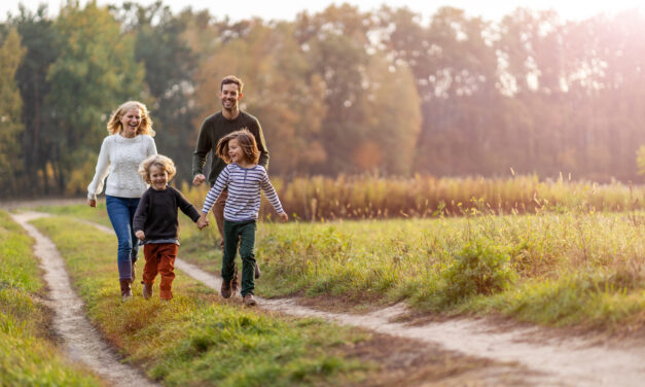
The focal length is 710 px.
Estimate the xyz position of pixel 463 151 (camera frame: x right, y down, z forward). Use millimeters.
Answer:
(12920, -3819, 65312)

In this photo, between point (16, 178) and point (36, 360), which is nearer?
point (36, 360)

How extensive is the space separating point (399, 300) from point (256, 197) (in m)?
1.97

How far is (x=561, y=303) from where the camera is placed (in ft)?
18.9

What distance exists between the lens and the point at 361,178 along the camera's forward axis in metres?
20.9

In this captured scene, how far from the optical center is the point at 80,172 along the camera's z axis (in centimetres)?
4612

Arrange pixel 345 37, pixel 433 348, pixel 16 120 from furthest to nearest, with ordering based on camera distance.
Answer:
pixel 345 37
pixel 16 120
pixel 433 348

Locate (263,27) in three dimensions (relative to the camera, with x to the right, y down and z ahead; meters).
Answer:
(-4.42, -12.51, 53.66)

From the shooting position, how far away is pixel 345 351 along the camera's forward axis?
5441 mm

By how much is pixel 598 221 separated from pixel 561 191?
26.7 ft

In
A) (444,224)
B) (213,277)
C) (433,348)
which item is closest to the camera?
(433,348)

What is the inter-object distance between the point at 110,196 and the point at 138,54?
1833 inches

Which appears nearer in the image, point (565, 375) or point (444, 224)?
point (565, 375)

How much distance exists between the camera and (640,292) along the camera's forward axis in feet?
18.2

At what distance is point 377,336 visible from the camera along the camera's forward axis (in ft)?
19.2

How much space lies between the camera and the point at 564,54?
62500 mm

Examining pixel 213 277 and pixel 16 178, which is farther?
pixel 16 178

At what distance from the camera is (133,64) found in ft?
163

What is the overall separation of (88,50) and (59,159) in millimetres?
8186

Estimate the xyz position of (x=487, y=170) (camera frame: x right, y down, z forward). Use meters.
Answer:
(14.35, -2.02, 62.09)

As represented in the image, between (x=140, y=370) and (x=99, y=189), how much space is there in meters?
2.99

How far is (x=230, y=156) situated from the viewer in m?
8.23

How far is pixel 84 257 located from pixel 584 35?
175ft
